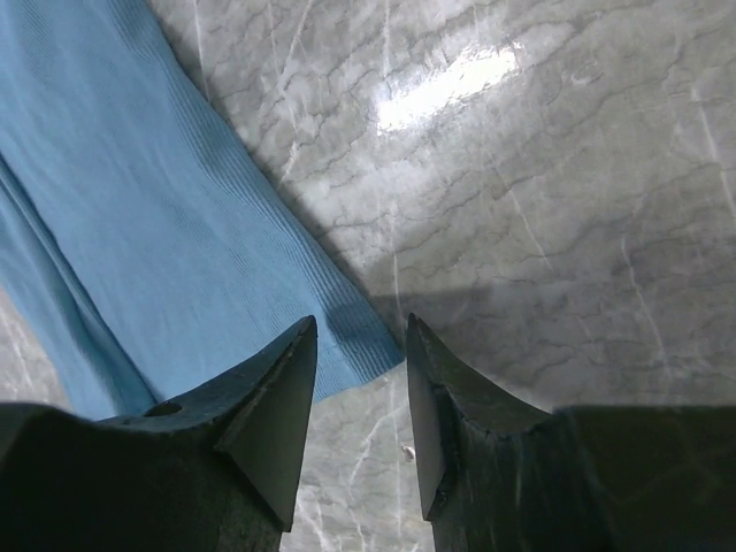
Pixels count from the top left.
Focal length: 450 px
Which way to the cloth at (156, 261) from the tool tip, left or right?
left
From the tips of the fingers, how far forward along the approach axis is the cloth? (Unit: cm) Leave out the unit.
5.9
